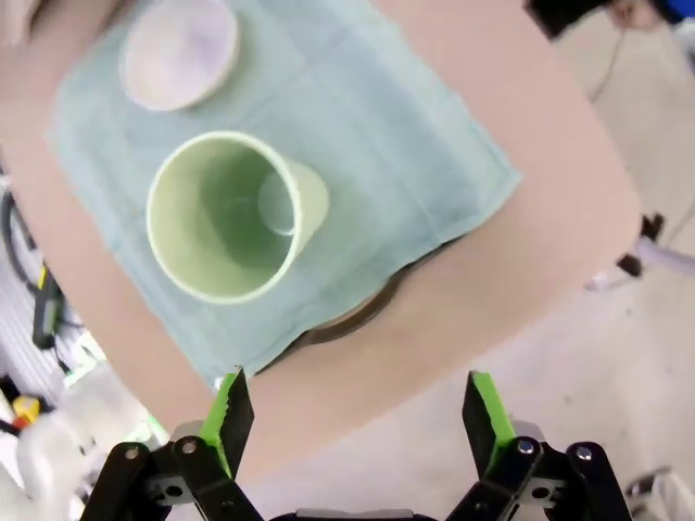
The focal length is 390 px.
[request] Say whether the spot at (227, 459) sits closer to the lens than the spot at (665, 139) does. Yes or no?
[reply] Yes
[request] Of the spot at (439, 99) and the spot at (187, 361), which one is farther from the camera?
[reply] The spot at (187, 361)
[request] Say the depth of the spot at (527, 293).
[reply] 35.0 centimetres
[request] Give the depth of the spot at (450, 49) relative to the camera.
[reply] 30.5 centimetres
